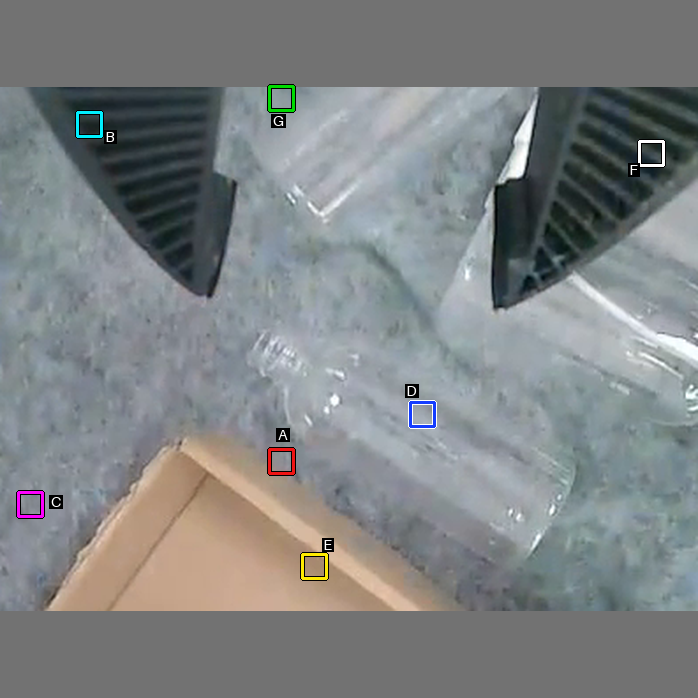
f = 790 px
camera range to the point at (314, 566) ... 280 mm
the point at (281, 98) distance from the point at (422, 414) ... 125 mm
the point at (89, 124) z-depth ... 98 mm
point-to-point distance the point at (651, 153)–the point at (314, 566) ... 215 mm
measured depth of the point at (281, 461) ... 286 mm
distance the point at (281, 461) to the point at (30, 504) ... 91 mm
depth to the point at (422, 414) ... 282 mm
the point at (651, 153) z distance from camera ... 97 mm
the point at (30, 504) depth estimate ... 294 mm
